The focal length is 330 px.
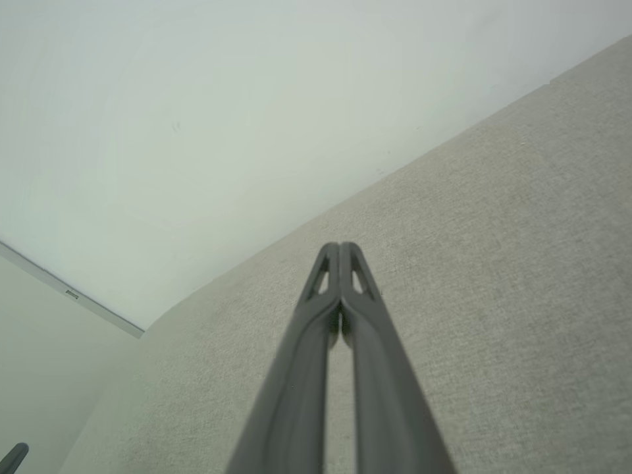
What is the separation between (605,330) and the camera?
15.8 cm

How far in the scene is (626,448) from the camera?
12.8cm

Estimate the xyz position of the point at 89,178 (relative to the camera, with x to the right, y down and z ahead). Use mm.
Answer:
(-527, -138, 775)

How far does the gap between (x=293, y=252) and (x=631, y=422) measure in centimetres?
39.5

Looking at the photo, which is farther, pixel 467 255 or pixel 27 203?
pixel 27 203

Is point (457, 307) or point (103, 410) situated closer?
point (457, 307)

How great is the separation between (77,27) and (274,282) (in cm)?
59.2

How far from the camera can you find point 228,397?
0.333 meters

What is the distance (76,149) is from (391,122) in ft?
2.256

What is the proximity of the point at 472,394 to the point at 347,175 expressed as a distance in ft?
1.709

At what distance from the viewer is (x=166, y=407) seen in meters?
0.408

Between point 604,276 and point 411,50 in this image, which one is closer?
point 604,276

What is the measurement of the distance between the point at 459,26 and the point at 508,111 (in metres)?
0.204

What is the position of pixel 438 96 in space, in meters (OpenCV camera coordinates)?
(0.212, -0.244, 0.539)

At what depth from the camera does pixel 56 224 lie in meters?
0.888

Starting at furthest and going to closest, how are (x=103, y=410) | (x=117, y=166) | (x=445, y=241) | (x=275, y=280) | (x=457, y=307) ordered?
(x=117, y=166) → (x=103, y=410) → (x=275, y=280) → (x=445, y=241) → (x=457, y=307)

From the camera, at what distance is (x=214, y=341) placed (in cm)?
44.4

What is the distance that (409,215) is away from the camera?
34.3cm

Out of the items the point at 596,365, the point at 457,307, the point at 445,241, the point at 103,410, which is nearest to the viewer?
the point at 596,365

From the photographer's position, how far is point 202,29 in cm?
54.7

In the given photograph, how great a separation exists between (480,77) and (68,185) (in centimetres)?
92.9

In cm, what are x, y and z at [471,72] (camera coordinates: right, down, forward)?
(25.6, -27.2, 50.9)

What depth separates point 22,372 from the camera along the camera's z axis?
0.903 meters
